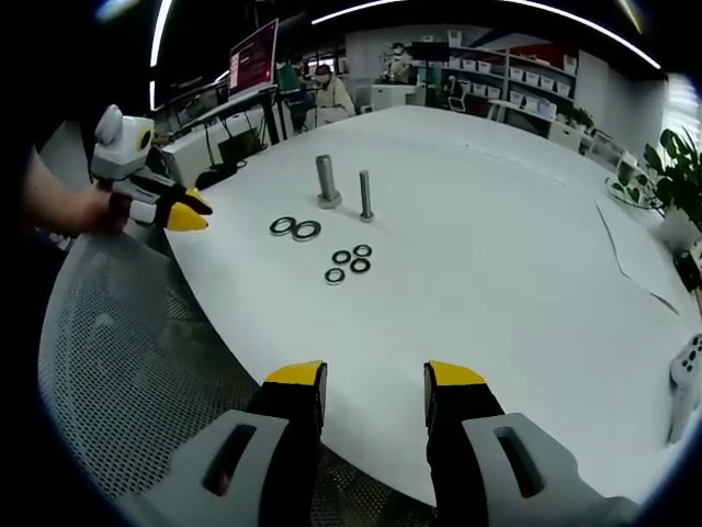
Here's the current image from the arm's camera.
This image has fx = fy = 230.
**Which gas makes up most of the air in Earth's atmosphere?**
Nitrogen

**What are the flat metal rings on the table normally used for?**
They are washers, normally placed under a bolt head or nut to spread the load.

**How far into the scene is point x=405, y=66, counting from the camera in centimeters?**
295.2 centimeters

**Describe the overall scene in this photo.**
A wide-angle view shows a big white table with some metal hardware on it and gripper jaws with yellow tips in the foreground. A hand holds another yellow-tipped gripper at the left. Behind the table is a busy indoor workspace with shelves, a screen, plants and a person.

